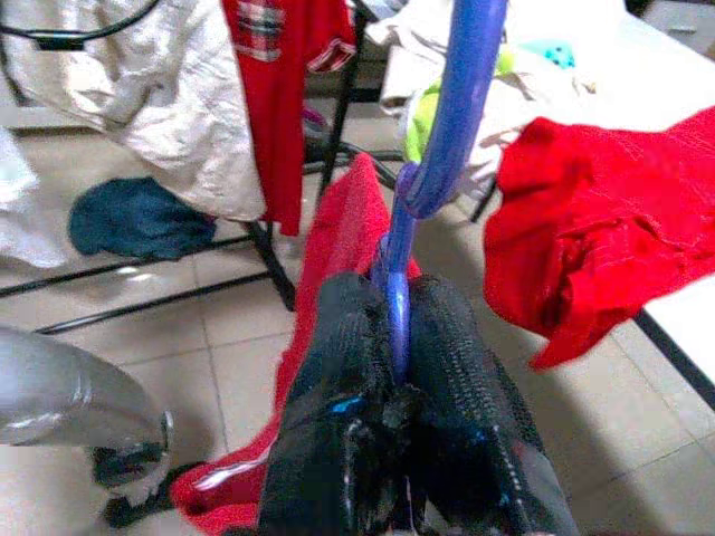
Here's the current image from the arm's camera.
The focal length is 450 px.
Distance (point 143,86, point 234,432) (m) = 0.665
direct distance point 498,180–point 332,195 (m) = 0.301
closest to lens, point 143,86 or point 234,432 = point 143,86
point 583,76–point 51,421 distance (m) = 0.678
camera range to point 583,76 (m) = 0.548
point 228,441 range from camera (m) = 0.902
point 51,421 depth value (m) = 0.395
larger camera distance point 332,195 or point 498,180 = point 498,180
